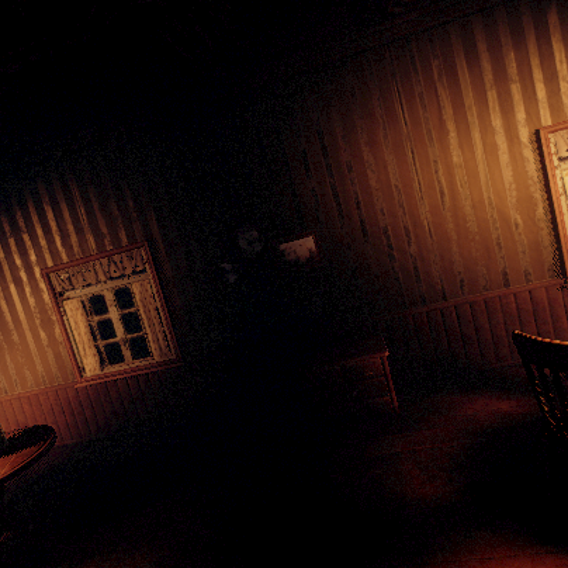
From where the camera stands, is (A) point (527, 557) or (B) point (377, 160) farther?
(B) point (377, 160)

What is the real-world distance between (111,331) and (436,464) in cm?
1919

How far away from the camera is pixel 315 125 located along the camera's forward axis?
5.09 meters

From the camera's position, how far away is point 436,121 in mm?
4979

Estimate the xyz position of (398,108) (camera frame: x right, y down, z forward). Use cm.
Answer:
(122, -191, 498)

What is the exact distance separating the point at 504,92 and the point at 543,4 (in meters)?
0.86

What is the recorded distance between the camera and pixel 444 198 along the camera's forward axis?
16.8 ft

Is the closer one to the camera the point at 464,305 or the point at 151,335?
the point at 464,305

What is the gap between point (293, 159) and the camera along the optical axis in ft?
17.0

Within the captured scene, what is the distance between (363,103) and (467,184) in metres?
1.43

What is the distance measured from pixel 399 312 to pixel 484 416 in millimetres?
1408

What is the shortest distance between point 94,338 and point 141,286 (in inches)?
639

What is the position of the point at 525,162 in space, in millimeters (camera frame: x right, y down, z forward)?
(2509, -1291, 4985)

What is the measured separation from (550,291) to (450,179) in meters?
1.62

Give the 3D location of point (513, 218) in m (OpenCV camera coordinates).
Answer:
(2.45, -0.72, 5.10)

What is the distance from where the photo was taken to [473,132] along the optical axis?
497 cm

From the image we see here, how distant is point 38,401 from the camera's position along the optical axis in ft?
19.9

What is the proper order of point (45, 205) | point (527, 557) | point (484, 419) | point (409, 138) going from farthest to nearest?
point (45, 205) > point (409, 138) > point (484, 419) > point (527, 557)

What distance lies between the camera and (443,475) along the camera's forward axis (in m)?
3.75

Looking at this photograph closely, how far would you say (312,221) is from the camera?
208 inches

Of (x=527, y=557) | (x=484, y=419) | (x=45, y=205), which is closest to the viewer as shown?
(x=527, y=557)

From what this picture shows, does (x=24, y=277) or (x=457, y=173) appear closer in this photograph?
(x=457, y=173)

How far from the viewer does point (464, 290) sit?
5.29m
